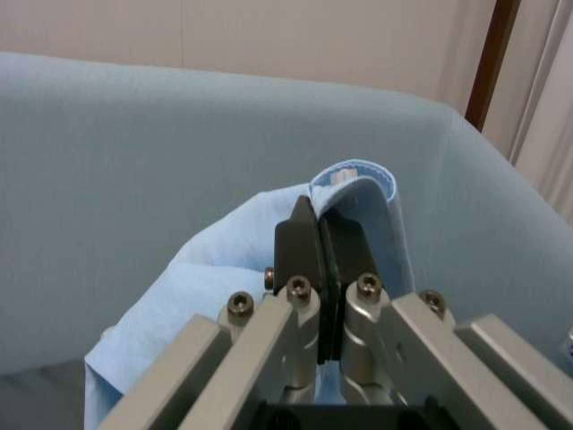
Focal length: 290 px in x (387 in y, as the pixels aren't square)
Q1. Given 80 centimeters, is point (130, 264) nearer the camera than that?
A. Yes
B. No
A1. A.

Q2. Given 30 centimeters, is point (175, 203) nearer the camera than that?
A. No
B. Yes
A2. A.

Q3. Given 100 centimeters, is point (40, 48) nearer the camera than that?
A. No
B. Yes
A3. B.

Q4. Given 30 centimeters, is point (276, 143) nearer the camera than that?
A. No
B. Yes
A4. A.

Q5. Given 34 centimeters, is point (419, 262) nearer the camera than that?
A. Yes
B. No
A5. B.

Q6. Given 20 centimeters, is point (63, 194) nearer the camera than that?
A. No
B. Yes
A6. A.

